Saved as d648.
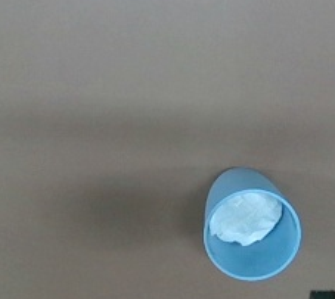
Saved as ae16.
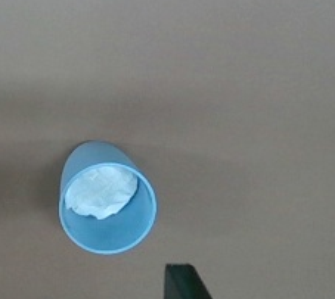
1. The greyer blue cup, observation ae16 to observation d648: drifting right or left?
right
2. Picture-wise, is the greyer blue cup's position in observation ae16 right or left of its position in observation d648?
left
